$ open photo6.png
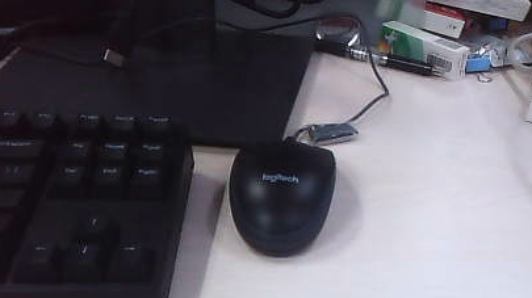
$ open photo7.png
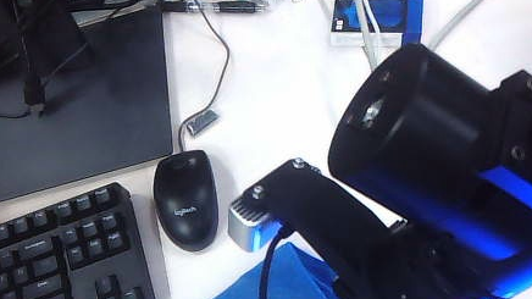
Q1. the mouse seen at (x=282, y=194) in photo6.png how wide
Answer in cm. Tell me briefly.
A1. The true width of the mouse seen at (x=282, y=194) in photo6.png is 6.0 centimetres.

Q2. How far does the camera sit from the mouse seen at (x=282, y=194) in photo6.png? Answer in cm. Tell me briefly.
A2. The camera sees the mouse seen at (x=282, y=194) in photo6.png at a depth of 32.6 centimetres.

